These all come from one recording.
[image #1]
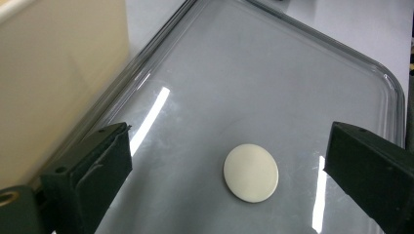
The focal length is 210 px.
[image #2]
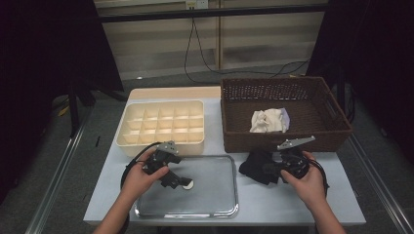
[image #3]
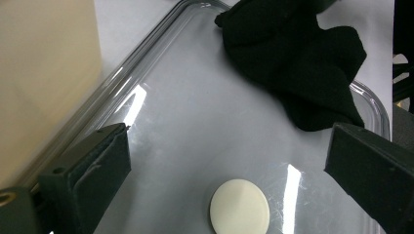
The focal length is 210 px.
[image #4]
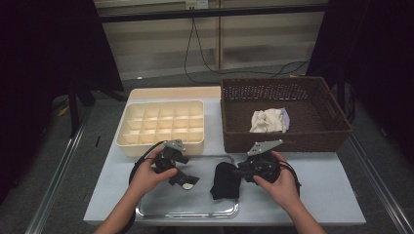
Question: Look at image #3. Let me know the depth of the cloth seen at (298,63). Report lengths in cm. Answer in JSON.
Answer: {"value_cm": 15.4}

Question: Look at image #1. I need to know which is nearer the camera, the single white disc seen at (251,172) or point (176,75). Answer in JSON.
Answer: {"value": "single white disc seen at (251,172)"}

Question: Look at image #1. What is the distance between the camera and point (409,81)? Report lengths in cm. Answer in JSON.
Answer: {"value_cm": 20.2}

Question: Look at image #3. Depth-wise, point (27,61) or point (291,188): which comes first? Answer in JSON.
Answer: {"value": "point (27,61)"}

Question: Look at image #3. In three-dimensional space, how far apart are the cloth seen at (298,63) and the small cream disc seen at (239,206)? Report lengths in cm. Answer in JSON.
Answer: {"value_cm": 10.8}

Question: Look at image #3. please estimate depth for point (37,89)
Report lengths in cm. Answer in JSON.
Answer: {"value_cm": 8.2}

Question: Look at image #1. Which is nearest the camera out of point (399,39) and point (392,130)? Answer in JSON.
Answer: {"value": "point (392,130)"}

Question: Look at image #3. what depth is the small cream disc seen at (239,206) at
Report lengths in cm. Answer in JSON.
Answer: {"value_cm": 11.7}

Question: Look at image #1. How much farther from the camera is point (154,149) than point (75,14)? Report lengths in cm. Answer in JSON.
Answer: {"value_cm": 4.3}

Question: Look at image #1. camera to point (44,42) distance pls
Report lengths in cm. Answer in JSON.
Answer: {"value_cm": 7.8}

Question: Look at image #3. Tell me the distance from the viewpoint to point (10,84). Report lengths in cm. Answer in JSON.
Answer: {"value_cm": 6.9}

